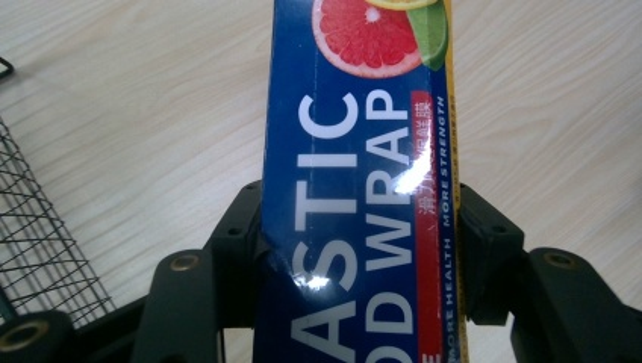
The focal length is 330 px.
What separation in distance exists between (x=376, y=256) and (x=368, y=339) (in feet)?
0.059

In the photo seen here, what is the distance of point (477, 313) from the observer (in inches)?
3.01

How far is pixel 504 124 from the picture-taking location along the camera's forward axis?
286 mm

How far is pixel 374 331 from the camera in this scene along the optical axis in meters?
0.071

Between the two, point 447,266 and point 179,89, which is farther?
point 179,89

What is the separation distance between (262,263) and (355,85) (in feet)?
0.164

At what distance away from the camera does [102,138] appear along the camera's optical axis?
237 mm

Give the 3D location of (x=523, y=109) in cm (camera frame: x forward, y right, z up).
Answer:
(29.1, 18.2, 6.4)

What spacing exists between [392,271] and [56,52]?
0.293 meters

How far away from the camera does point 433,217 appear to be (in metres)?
0.076

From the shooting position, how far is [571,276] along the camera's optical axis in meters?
0.063

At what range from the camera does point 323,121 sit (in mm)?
83

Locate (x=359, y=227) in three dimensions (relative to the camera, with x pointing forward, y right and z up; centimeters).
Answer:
(7.7, 0.9, -1.1)

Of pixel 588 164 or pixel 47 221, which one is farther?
pixel 588 164

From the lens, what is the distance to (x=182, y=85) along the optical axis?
25.1 cm

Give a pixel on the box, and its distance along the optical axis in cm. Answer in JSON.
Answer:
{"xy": [356, 182], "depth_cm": 7.9}

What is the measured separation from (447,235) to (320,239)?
0.030m

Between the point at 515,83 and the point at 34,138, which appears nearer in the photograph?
the point at 34,138
